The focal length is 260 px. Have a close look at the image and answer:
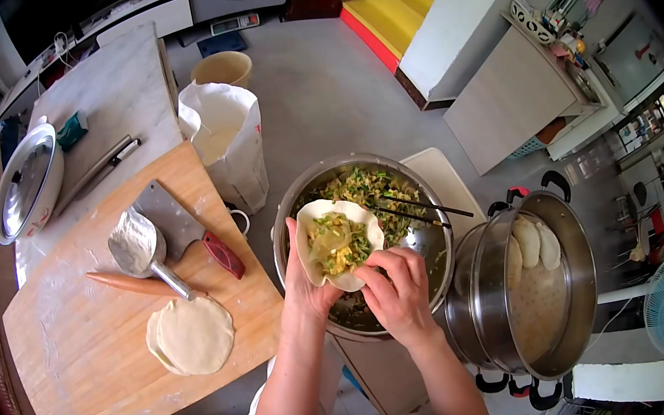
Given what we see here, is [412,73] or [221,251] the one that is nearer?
[221,251]

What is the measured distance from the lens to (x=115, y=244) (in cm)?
39.4

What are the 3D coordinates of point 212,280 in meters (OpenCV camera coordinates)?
(-0.216, 0.128, 0.420)

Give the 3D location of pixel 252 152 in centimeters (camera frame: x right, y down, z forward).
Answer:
(-21.5, -15.3, 67.9)

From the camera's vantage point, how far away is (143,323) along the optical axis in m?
0.369

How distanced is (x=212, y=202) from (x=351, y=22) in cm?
172.4

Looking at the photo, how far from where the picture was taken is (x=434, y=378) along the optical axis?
276mm

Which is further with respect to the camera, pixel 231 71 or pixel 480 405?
pixel 231 71

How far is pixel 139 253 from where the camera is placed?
409mm

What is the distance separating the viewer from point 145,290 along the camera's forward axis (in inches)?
14.50

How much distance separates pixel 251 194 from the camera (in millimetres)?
820

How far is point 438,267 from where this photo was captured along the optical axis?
0.466 m

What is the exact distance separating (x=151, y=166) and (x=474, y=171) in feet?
4.608

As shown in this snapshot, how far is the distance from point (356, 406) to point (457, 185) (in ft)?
2.811

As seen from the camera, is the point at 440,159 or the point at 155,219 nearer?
the point at 155,219

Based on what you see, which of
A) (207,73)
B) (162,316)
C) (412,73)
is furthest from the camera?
(412,73)

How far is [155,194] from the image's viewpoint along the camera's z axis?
45.9 cm

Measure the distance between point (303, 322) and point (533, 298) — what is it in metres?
0.444

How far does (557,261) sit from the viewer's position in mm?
384

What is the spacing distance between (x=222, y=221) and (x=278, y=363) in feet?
0.952

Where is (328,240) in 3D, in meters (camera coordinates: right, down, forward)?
(-0.005, 0.043, 0.336)

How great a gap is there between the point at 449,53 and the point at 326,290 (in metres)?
1.190

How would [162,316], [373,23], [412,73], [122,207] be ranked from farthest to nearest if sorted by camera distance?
[373,23], [412,73], [122,207], [162,316]
